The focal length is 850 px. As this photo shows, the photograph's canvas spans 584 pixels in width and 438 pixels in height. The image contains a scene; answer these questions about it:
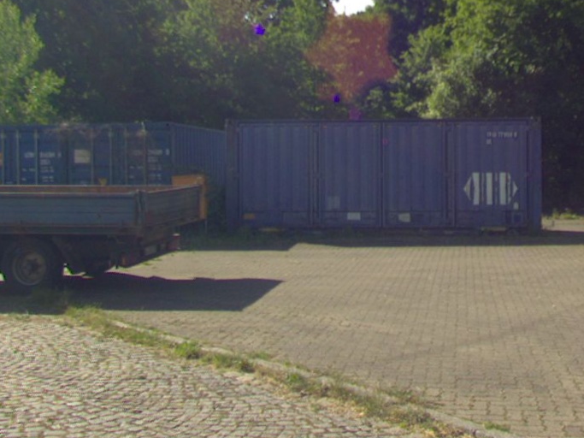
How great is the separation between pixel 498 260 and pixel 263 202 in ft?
21.5

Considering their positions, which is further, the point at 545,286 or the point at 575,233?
the point at 575,233

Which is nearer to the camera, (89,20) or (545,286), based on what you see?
(545,286)

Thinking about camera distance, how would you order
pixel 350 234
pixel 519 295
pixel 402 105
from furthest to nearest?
pixel 402 105, pixel 350 234, pixel 519 295

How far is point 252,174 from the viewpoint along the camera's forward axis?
1958cm

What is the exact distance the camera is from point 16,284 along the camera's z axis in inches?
471

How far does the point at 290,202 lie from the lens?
1942 cm

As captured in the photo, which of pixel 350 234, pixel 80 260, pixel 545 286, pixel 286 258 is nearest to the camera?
pixel 545 286

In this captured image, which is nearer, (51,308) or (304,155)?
(51,308)

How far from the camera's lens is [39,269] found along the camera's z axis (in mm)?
11933

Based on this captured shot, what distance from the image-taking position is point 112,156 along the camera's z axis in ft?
63.9

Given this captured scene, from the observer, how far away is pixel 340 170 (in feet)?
63.0

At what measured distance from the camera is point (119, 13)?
41.7 metres

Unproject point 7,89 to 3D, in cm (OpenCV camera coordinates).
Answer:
(-895, -406, 2853)

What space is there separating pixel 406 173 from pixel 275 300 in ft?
27.7

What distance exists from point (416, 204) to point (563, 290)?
8.11m

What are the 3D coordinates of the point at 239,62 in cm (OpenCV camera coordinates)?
(-244, -737, 4169)

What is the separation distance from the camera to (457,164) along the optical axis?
18702 millimetres

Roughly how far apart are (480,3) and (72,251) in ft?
77.2

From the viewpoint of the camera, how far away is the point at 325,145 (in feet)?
63.2

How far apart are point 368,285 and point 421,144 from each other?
7.39 m

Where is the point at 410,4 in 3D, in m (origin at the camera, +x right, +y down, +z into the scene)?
(9.54, -16.78, 67.21)

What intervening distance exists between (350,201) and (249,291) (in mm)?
7509
